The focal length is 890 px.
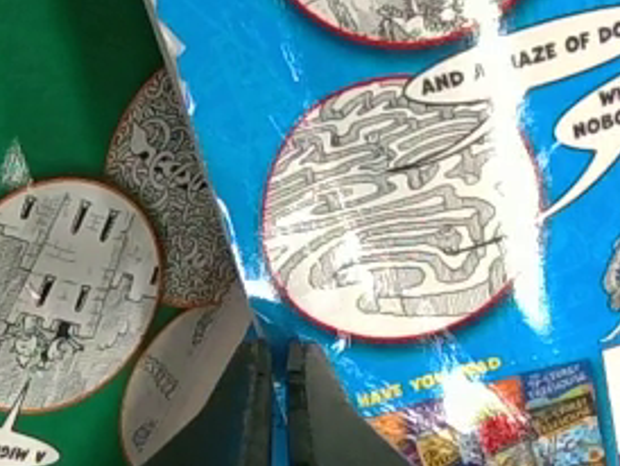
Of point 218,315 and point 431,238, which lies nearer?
point 431,238

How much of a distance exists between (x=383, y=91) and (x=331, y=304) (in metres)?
0.036

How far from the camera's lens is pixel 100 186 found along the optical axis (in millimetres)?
157

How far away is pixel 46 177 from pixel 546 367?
3.65 inches

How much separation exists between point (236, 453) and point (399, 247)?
0.195 feet

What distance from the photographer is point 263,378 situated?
122mm

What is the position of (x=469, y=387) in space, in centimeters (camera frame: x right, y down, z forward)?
(2.8, 2.7, 15.5)

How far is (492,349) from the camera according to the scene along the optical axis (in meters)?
0.153

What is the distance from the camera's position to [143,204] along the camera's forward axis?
6.47 inches

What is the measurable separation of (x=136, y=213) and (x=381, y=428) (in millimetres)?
59

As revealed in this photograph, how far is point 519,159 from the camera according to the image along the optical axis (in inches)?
5.58

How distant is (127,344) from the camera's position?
17.1cm

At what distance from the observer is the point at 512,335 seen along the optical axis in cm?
15.3

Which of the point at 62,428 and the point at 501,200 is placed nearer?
the point at 501,200

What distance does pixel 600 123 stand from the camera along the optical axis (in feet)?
0.467

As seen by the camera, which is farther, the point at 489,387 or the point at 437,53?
the point at 489,387

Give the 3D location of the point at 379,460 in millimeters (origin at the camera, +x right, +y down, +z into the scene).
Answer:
(7, 24, 92)

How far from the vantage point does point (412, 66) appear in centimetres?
13.4

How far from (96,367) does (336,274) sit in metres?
0.054

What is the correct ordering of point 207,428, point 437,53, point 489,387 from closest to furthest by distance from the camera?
point 207,428 → point 437,53 → point 489,387

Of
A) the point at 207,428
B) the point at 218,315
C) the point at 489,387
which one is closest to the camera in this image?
the point at 207,428

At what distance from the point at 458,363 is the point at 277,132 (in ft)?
0.171

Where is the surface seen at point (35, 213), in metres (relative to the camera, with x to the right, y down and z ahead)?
(-0.047, -0.003, 0.150)
